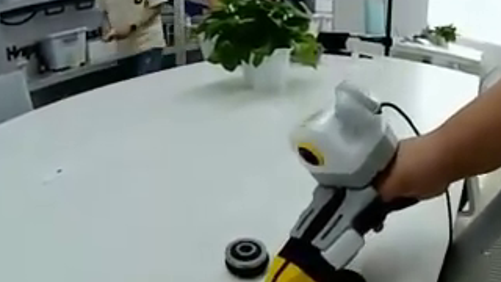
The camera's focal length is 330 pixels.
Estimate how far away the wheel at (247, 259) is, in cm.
33.0
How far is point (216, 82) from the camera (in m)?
1.04
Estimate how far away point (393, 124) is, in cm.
73.2
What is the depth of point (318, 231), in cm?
29.9
